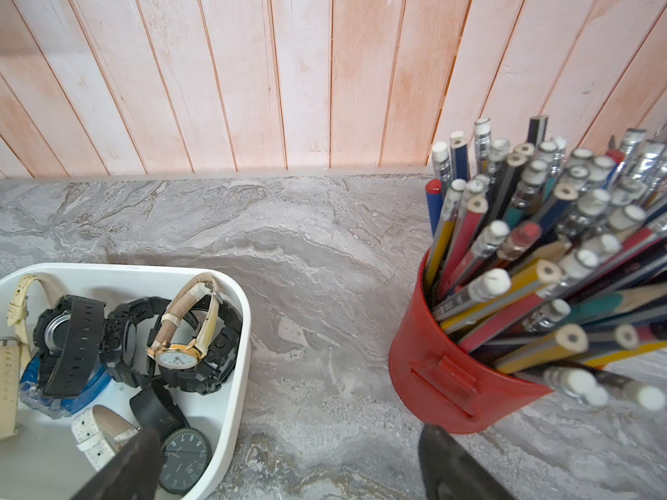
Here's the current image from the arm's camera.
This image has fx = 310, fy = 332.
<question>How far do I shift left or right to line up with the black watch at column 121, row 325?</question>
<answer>left by 14.6 centimeters</answer>
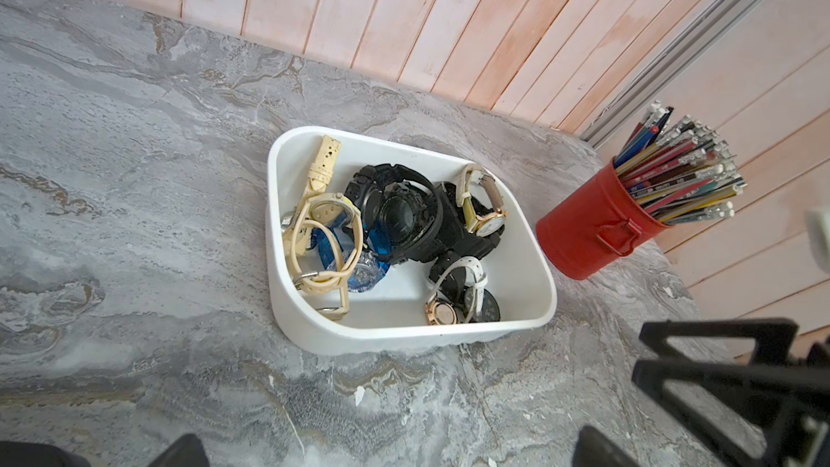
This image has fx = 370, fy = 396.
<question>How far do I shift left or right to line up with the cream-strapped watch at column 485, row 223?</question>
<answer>right by 8.3 centimeters</answer>
